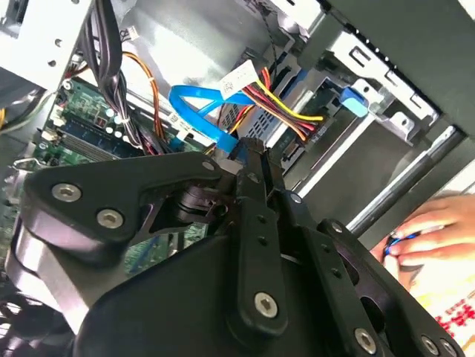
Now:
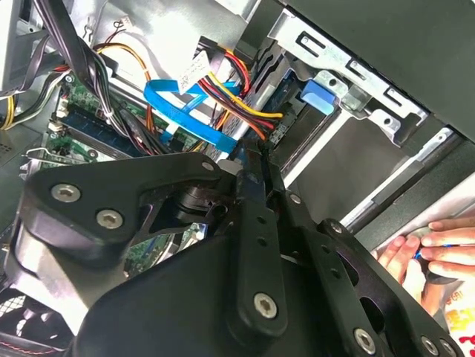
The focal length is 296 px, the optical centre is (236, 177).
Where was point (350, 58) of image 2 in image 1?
[388, 68]
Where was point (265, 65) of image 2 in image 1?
[283, 75]
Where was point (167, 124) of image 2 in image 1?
[177, 130]
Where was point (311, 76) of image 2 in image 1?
[348, 84]
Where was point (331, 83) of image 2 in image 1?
[365, 90]
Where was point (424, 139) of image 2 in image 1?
[433, 137]
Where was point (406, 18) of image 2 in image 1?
[434, 39]
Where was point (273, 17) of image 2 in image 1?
[331, 32]
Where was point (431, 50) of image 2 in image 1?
[449, 65]
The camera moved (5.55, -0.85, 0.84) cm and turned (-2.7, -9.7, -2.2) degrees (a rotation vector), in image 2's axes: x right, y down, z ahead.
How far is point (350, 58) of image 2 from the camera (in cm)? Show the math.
Match in image 1: (388, 68)
Lens distortion: small
With the camera's turn undone = (388, 68) rotated by (2.7, 9.7, 2.2) degrees = (467, 46)
Disparity in x = 467 - 350 = 117 px
Pixels from centre = 467 - 236 = 231 px
Depth = (focal length · move right - pixels from centre · move ahead) / disparity = (296 · 5.55 - 231 · 0.84) / 117 = (1642.8 - 194.04) / 117 = 1448.76 / 117 = 12.4 cm
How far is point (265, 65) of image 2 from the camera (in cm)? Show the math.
Match in image 1: (283, 75)
Lens distortion: small
With the camera's turn undone = (283, 75) rotated by (2.7, 9.7, 2.2) degrees = (342, 57)
Disparity in x = 342 - 265 = 77 px
Pixels from centre = 342 - 236 = 106 px
Depth = (focal length · move right - pixels from centre · move ahead) / disparity = (296 · 5.55 - 106 · 0.84) / 77 = (1642.8 - 89.04) / 77 = 1553.76 / 77 = 20.2 cm
